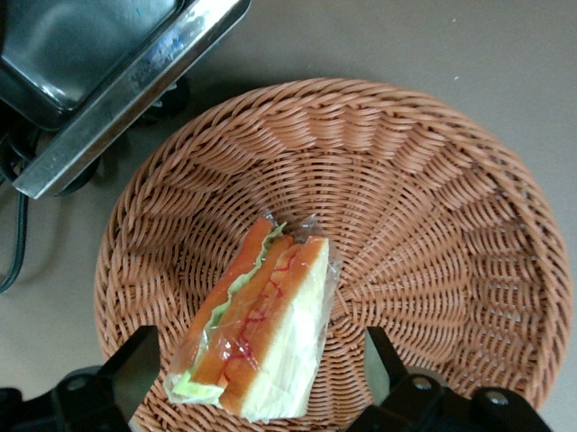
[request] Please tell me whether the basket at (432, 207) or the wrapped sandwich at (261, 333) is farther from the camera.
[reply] Of the basket at (432, 207) and the wrapped sandwich at (261, 333), the more distant from the viewpoint is the basket.
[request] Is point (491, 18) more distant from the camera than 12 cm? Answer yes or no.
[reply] yes
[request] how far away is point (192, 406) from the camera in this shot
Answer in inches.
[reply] Looking through the camera, point (192, 406) is about 10.2 in away.
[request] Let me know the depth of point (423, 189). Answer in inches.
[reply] The estimated depth of point (423, 189) from the camera is 9.3 in.
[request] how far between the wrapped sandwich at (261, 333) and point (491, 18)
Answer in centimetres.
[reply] The actual distance between the wrapped sandwich at (261, 333) and point (491, 18) is close to 24.4 cm.
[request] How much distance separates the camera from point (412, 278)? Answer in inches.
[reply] Relative to the camera, point (412, 278) sits at a depth of 9.5 in.
